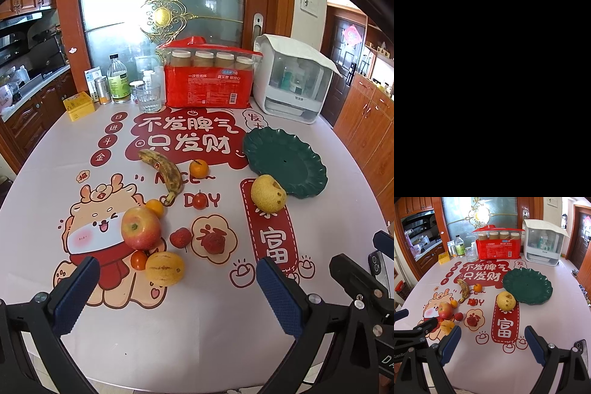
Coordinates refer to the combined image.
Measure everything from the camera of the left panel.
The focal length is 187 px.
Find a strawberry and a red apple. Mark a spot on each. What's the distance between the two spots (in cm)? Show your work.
Strawberry: at (180, 237), depth ≈ 28.0 cm
Red apple: at (141, 227), depth ≈ 26.5 cm
Difference across the image ≈ 6.0 cm
Depth difference = 28.0 − 26.5 = 1.5 cm
Total distance = √(difference across the image² + depth difference²) = √(6.0² + 1.5²) = 6.2 cm
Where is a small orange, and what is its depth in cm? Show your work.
Position in the image: (199, 168)
Edge pixels: (189, 169), (209, 169)
Apparent span = 209 − 189 = 20 px
Physical span ≈ 4.0 cm
Distance = focal length × physical span / apparent span = 187 × 4.0 / 20 = 37.4 cm
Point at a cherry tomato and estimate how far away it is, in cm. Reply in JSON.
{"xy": [199, 200], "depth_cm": 32.6}
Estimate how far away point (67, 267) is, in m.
0.28
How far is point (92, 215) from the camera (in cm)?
33.8
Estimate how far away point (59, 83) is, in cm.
130.4
